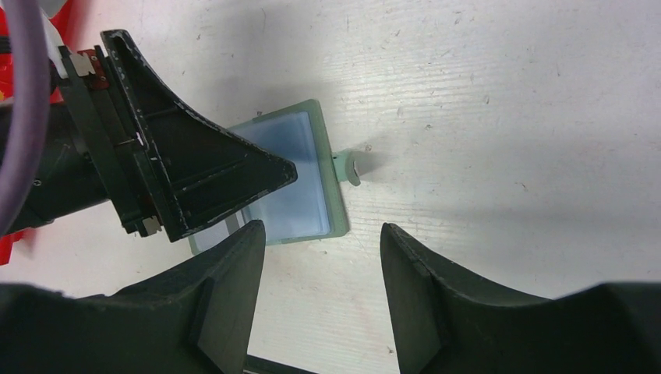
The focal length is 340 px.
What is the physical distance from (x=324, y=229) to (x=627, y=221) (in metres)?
0.186

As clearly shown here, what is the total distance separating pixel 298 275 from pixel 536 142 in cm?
19.8

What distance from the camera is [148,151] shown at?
6.14 inches

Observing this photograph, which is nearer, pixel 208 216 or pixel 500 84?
pixel 208 216

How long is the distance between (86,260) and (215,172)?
0.326m

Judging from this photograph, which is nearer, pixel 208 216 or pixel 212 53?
pixel 208 216

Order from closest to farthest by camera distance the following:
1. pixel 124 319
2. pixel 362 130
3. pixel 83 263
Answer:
1. pixel 124 319
2. pixel 362 130
3. pixel 83 263

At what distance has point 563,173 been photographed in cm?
19.7

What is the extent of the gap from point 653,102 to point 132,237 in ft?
1.416

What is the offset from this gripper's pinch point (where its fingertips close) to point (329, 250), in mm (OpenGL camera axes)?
(4, -32, -117)

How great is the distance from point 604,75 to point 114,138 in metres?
0.254

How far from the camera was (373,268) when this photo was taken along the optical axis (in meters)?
0.254

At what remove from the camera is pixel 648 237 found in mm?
186

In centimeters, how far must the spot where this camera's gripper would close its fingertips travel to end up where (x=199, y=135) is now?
8.3

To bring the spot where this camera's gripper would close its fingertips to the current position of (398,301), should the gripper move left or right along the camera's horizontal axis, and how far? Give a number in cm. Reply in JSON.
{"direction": "right", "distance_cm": 2.6}

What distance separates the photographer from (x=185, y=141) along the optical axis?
173mm

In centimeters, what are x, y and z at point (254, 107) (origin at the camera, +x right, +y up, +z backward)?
(-5.9, 6.4, -27.3)

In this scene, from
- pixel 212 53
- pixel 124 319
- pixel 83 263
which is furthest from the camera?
pixel 83 263

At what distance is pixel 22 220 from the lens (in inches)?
6.27

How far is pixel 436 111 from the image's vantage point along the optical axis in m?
0.219

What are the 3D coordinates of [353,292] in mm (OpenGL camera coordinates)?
(20, -83, -264)

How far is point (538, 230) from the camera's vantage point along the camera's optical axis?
207 millimetres

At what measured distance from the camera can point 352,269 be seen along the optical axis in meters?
0.261

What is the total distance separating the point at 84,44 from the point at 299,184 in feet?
0.905

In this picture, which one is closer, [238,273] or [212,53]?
[238,273]

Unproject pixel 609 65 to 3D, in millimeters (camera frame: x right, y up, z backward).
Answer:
(153, 65, -181)

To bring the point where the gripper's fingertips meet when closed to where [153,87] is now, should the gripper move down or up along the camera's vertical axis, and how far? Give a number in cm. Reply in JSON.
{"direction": "up", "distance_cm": 6.5}
